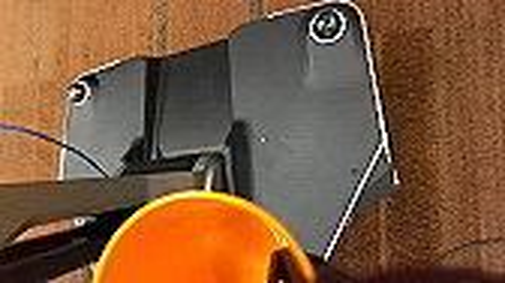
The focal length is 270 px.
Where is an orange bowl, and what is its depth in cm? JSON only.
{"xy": [196, 242], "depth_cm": 15.9}
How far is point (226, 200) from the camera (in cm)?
12.9
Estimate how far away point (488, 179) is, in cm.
57.4
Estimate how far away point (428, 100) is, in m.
0.620
